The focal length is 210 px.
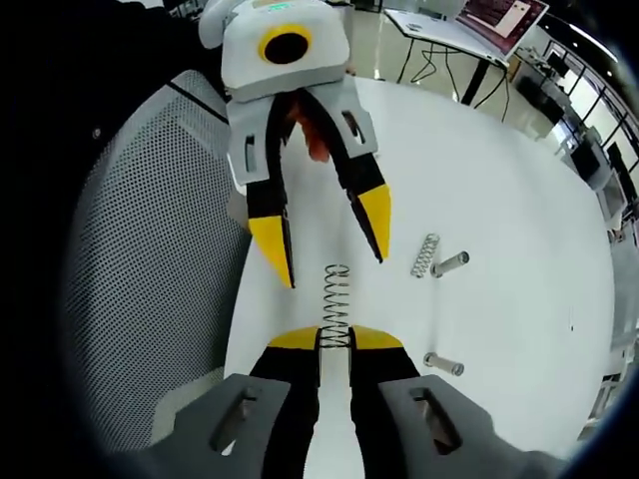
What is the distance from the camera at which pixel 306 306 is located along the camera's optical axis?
20.2 cm

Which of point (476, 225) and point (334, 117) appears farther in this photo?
point (476, 225)

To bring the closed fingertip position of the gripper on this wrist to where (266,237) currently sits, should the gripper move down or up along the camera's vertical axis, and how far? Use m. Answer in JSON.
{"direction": "up", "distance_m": 0.061}

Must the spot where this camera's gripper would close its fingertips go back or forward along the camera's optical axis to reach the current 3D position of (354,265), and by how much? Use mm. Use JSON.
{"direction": "forward", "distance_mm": 92}

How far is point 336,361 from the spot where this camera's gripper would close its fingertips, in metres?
0.083

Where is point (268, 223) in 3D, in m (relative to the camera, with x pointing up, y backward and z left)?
(0.008, -0.122, 0.035)

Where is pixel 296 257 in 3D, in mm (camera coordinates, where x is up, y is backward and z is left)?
(-23, -221, 34)

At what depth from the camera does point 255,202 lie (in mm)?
121

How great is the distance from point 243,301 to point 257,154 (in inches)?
6.09

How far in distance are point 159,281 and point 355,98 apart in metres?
0.222

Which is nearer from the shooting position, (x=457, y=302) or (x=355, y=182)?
(x=355, y=182)

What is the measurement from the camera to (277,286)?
8.23 inches

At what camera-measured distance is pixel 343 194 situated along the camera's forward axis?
24.9 cm

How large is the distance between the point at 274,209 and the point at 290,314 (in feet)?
0.400

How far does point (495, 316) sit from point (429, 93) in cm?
44.7

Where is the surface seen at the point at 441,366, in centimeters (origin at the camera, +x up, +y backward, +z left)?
(-12.0, -14.5, -10.4)

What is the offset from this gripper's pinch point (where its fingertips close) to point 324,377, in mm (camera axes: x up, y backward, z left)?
(-78, -48, 7)

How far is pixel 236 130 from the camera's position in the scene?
0.372ft

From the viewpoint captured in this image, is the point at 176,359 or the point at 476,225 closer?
the point at 176,359

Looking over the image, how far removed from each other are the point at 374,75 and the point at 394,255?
216.5cm

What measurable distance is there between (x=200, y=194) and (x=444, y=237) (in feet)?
0.915

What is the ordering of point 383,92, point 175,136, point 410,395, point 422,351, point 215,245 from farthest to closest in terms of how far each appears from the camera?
point 383,92 > point 215,245 > point 422,351 > point 175,136 > point 410,395

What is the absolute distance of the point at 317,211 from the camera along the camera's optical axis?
24.1 centimetres

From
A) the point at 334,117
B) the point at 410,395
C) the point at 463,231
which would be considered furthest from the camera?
the point at 463,231

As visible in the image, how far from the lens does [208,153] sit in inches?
7.32

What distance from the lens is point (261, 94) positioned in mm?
105

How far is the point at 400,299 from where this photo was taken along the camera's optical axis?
0.203 metres
